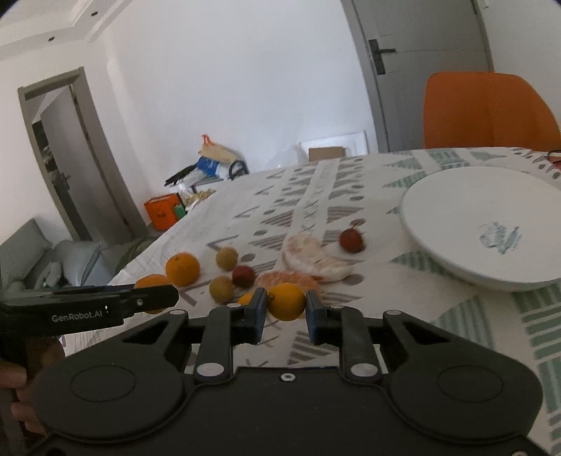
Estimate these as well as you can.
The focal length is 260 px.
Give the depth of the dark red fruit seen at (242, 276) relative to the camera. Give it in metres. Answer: About 0.254 metres.
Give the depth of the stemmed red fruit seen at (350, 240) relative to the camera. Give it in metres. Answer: About 0.257 metres.
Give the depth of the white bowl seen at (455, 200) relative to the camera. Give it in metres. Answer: About 0.252 metres.
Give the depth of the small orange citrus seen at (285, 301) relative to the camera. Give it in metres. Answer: About 0.123 metres.
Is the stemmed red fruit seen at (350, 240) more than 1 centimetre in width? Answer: Yes.
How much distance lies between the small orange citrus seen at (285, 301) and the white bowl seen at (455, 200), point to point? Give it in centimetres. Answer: About 24.1 centimetres.
